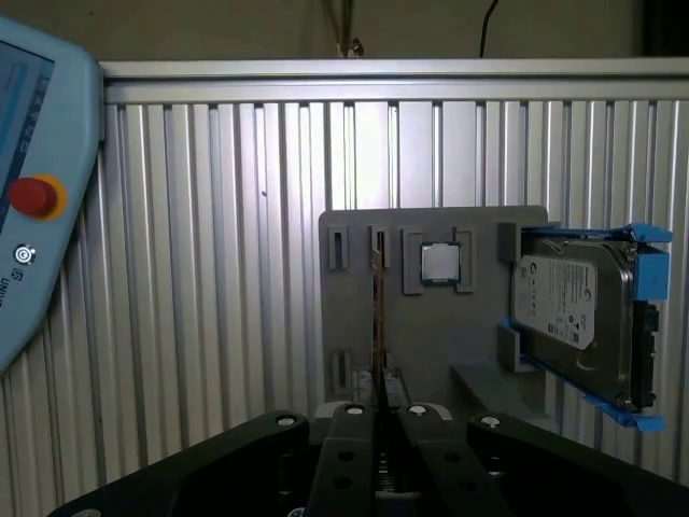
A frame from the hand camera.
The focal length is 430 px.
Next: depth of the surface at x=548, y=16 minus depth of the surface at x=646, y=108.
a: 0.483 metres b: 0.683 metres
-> b
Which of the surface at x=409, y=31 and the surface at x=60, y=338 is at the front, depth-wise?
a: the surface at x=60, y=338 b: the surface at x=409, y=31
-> a
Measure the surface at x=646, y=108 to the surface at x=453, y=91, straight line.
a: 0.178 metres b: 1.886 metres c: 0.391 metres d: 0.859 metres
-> a
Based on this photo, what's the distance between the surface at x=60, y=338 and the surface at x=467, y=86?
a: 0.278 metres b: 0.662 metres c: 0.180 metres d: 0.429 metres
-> d
